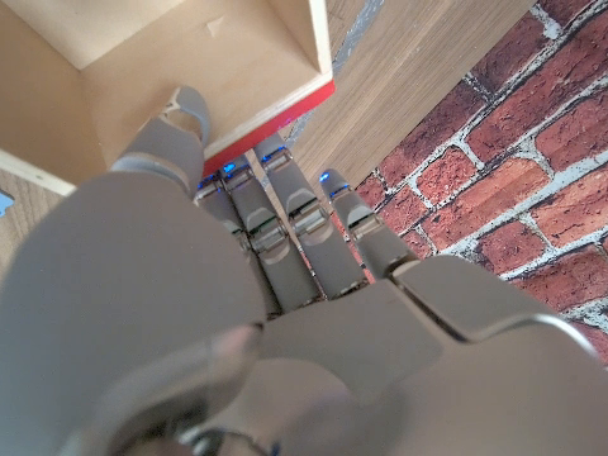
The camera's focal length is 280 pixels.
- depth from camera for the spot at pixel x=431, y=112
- 47.7 centimeters
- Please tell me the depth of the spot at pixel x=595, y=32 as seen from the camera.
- 34.0 centimeters
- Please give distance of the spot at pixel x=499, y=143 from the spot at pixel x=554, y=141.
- 5.9 centimeters
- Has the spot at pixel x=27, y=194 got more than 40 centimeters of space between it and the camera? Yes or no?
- No
